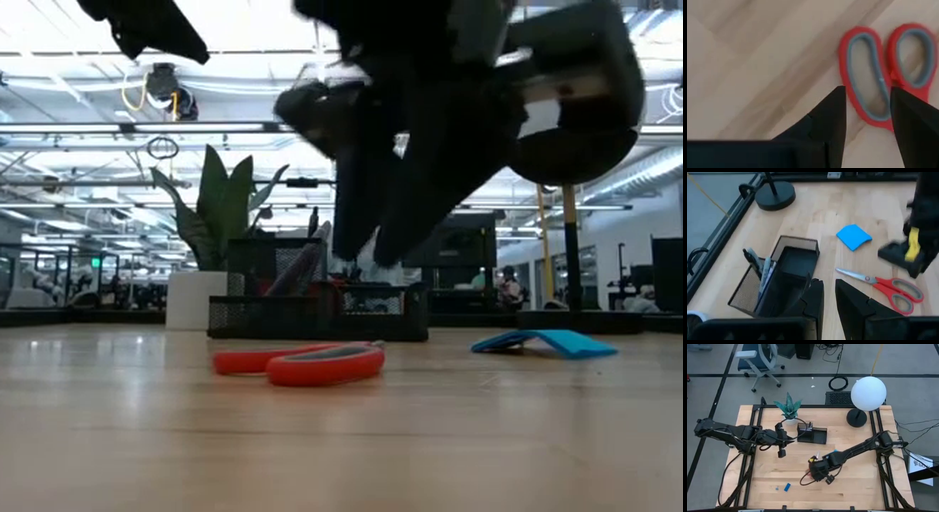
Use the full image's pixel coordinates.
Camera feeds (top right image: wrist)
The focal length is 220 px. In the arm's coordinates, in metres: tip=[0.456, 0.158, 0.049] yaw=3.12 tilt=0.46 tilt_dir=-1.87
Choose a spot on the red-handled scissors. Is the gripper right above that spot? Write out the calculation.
Red-handled scissors: pixel (886, 70)
Going straight down, the gripper lands at: (852, 88)
Offset right in the image ≈ 0.024 m
Offset up in the image ≈ 0.013 m
Image right, in the arm's axes = (cos(yaw), sin(yaw)) = (cos(3.12), sin(3.12)) = (-1.000, 0.022)
Image up, in the arm's axes = (-sin(yaw), cos(yaw)) = (-0.022, -1.000)
Move = offset right × image right + offset up × image up = 0.024 × (-1.000, 0.022) + 0.013 × (-0.022, -1.000) = (-0.024, -0.012) m
New position = tip + move = (0.456, 0.158) + (-0.024, -0.012) = (0.432, 0.146) m
Length of the move = √((-0.024)² + (-0.012)²) = 0.027 m
Lined up (within 0.02 m)? 0.027 ≥ 0.02, so no
